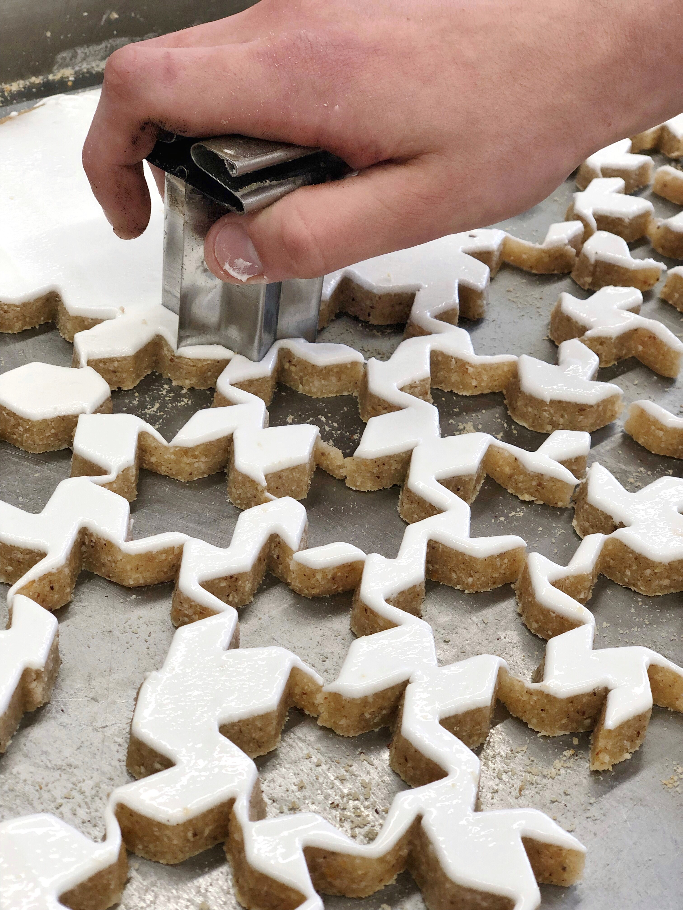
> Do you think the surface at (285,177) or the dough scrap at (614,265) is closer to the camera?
the surface at (285,177)
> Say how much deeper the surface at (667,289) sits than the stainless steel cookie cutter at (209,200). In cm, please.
9.3 cm
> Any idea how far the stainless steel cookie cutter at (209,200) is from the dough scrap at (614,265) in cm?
15.9 cm
